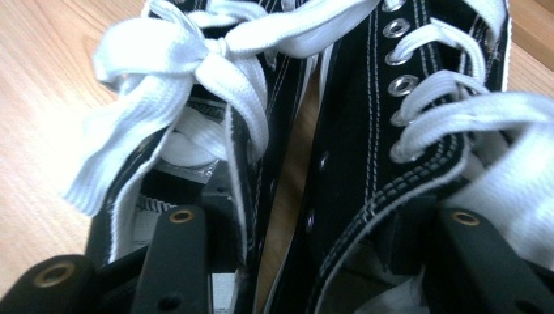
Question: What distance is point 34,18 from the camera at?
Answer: That's 16.6 centimeters.

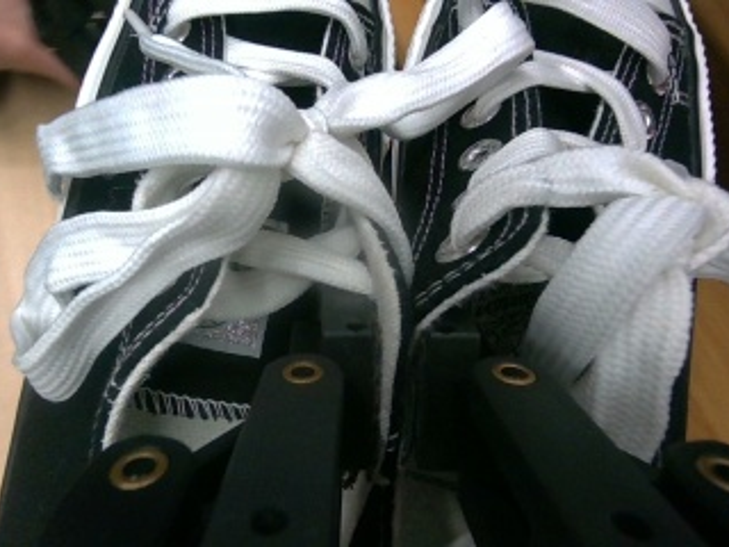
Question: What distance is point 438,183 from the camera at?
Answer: That's 11.9 centimeters.

